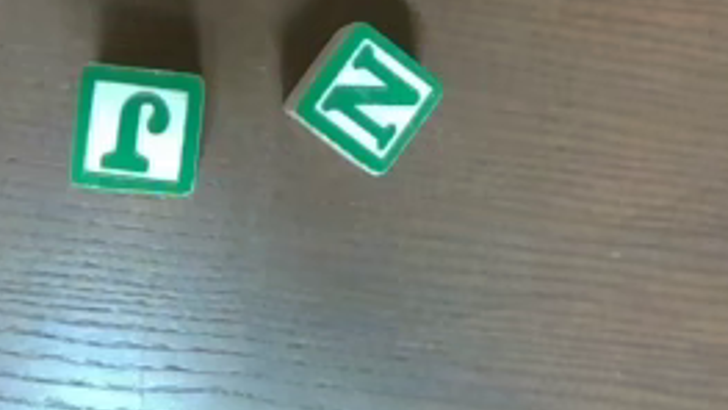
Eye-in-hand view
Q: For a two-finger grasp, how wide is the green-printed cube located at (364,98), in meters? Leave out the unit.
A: 0.030
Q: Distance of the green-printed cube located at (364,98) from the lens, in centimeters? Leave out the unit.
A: 22.9
